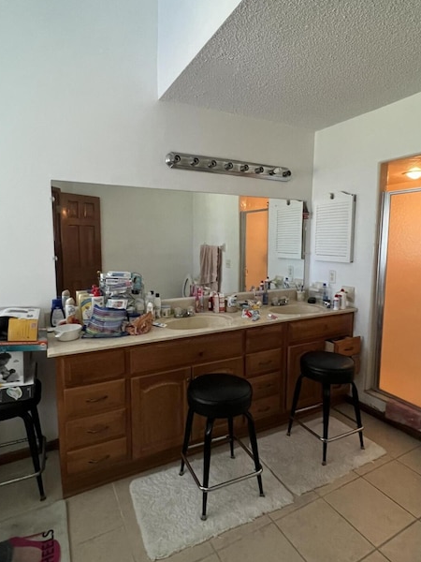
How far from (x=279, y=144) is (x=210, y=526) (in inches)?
112

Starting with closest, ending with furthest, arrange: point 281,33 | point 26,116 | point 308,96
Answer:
point 281,33
point 26,116
point 308,96

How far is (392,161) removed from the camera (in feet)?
8.10

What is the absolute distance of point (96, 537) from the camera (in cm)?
158

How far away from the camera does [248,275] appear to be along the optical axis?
2.85 meters

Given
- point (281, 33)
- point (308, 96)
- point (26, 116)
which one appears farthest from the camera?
point (308, 96)

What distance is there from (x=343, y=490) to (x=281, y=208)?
87.4 inches

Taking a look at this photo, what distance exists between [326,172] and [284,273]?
1.02m

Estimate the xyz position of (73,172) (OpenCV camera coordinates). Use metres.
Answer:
(-0.90, -0.71, 2.03)

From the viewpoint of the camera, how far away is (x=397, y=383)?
273cm

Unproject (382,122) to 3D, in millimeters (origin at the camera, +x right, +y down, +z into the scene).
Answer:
(1359, -1259, 2427)

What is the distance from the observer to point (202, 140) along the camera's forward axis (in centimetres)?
244

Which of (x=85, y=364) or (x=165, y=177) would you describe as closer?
(x=85, y=364)

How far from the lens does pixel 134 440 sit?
1.92m

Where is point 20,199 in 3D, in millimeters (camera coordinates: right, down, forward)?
(-1181, -511, 1917)

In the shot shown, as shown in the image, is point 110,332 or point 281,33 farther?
point 110,332

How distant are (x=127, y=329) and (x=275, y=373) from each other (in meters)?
1.16

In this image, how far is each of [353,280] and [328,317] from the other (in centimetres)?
44

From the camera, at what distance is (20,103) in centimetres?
185

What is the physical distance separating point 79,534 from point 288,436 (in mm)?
1470

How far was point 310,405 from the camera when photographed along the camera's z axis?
8.45 feet

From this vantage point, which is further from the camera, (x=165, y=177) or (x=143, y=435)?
(x=165, y=177)

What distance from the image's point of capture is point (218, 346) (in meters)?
2.12
